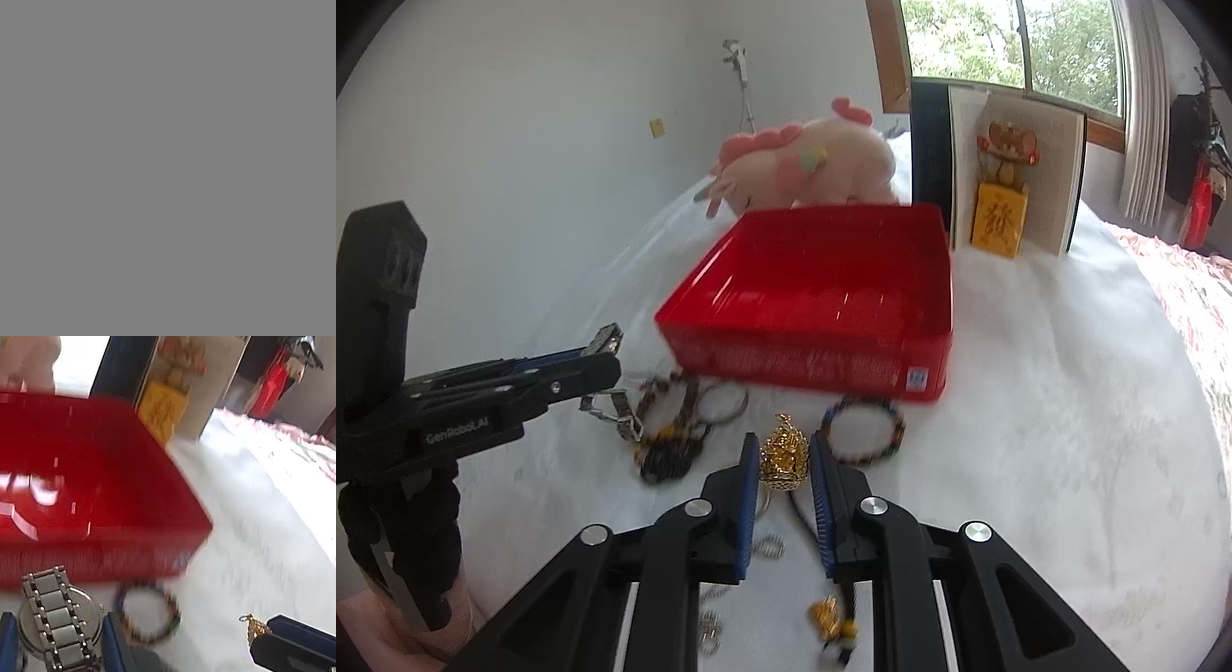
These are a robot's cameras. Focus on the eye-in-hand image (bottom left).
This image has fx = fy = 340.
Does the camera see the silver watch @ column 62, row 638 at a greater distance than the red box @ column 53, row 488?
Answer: No.
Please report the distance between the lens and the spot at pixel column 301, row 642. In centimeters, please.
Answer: 16.9
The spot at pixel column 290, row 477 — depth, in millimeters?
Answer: 1751
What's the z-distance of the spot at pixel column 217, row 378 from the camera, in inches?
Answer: 21.1
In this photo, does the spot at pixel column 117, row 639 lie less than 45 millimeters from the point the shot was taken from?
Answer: No.
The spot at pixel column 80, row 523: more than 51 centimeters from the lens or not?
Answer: No.
